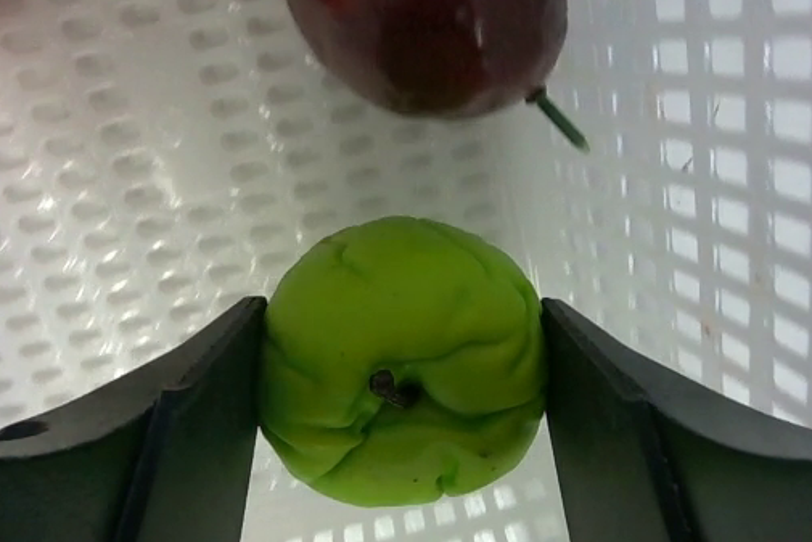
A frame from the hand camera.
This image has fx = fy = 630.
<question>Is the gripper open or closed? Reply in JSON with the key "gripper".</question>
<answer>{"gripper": "open"}</answer>
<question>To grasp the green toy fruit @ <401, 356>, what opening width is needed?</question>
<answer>From the image, the width of the green toy fruit @ <401, 356> is estimated at 5.6 centimeters.</answer>
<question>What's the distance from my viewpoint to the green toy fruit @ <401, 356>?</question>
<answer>Looking through the camera, the green toy fruit @ <401, 356> is about 11.6 centimeters away.</answer>
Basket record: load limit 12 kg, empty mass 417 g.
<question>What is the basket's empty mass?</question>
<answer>The basket's empty mass is 417 g.</answer>
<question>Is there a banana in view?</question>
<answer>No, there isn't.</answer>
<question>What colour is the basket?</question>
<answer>White.</answer>
